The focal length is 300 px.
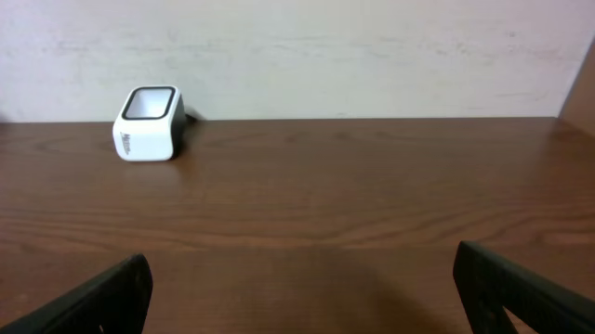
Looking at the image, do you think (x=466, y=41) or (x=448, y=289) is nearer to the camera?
(x=448, y=289)

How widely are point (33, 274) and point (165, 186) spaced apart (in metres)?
0.17

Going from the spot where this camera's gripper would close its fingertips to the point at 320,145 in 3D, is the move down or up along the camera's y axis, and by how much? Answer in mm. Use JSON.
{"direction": "up", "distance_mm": 70}

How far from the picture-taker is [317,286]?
276 mm

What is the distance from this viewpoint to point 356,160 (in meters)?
0.47

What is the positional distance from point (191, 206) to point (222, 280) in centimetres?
12.7

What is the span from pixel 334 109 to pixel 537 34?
37.5 centimetres

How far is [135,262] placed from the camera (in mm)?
89

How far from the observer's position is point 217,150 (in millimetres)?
498

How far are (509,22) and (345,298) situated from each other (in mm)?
548

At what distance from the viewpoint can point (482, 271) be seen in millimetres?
81

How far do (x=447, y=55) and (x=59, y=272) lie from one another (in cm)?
64.2

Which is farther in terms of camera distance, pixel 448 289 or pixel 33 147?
pixel 33 147

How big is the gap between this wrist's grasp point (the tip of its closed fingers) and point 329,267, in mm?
213

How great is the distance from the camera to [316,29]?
51.9cm

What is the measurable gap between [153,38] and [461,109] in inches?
23.30

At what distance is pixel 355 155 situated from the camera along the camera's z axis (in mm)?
481

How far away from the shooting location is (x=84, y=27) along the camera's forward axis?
1.694 ft

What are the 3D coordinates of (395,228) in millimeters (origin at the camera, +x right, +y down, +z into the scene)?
(114, 71, 339)

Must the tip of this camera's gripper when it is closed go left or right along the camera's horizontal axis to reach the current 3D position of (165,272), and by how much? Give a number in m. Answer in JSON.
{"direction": "left", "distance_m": 0.125}

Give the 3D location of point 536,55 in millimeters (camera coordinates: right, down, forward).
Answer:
(439, -201, 542)

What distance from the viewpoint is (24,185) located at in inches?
16.47

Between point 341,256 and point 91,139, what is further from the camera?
point 91,139

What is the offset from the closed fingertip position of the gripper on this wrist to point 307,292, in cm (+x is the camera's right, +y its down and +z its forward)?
(1.1, 8.0, 17.6)

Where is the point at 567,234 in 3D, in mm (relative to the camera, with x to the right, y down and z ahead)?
(299, 75, 328)

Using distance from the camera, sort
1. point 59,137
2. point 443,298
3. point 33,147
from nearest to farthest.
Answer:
point 443,298 < point 33,147 < point 59,137

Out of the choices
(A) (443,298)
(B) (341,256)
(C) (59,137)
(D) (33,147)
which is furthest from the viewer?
(C) (59,137)
